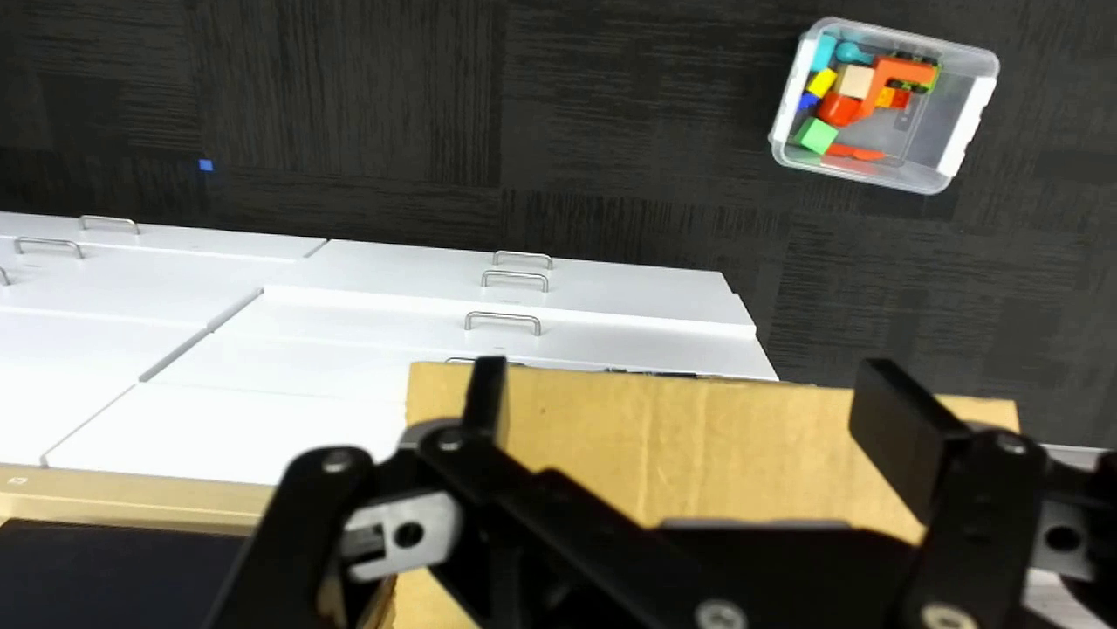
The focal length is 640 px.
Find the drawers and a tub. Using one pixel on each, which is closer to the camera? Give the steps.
Drawers: at (524, 301), depth ~ 103.0 cm
Tub: at (969, 127), depth ~ 113.4 cm
Depths: 103.0 < 113.4
Closer: drawers
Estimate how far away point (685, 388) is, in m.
0.230
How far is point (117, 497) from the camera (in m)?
0.564
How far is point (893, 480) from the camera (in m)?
0.142
